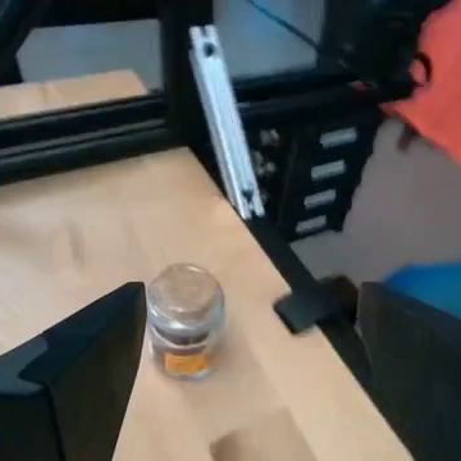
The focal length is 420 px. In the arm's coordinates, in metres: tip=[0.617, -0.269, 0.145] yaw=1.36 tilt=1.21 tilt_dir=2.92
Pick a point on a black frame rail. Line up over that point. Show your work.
Black frame rail: at (283, 255)
Going straight down, the gripper lands: below the picture
Offset right in the picture ≈ 0.043 m
Offset up in the picture ≈ 0.146 m
Picture right, in the arm's axes = (cos(yaw), sin(yaw)) = (cos(1.36), sin(1.36)) = (0.209, 0.978)
Picture up, in the arm's axes = (-sin(yaw), cos(yaw)) = (-0.978, 0.209)
Move = offset right * picture right + offset up * picture up = 0.043 * (0.209, 0.978) + 0.146 * (-0.978, 0.209) = (-0.134, 0.073) m
Goal = tip + move = (0.617, -0.269) + (-0.134, 0.073) = (0.483, -0.196) m
Distance to move = sqrt((-0.134)^2 + 0.073^2) = 0.153 m
Lined up already (within 0.02 m)? 0.153 >= 0.02, so no
